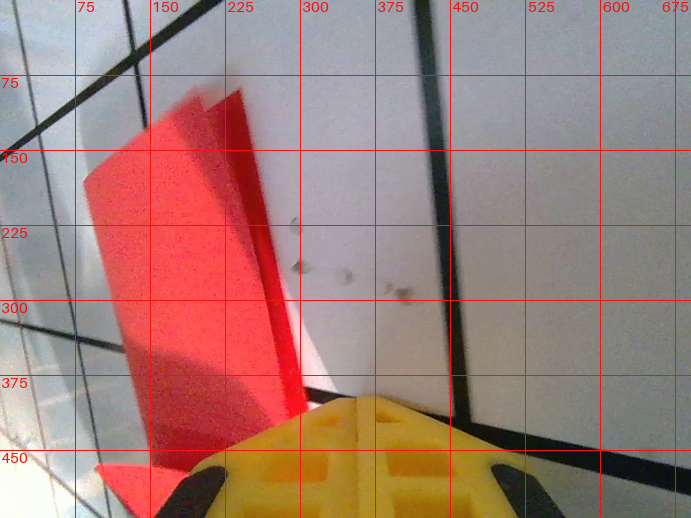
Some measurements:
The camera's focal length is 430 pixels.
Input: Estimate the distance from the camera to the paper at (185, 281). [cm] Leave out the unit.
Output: 13.2
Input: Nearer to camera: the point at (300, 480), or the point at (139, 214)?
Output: point at (300, 480)
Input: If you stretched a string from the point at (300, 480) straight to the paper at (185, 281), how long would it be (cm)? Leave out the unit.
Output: 7.9
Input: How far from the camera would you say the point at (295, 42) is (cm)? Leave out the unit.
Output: 9.1
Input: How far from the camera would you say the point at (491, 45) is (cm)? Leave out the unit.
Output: 6.6
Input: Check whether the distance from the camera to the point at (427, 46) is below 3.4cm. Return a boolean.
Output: false
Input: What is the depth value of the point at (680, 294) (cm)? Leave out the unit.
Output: 5.6
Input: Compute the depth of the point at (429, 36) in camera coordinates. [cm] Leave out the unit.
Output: 7.2
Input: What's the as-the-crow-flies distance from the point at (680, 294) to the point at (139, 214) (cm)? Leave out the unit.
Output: 14.4
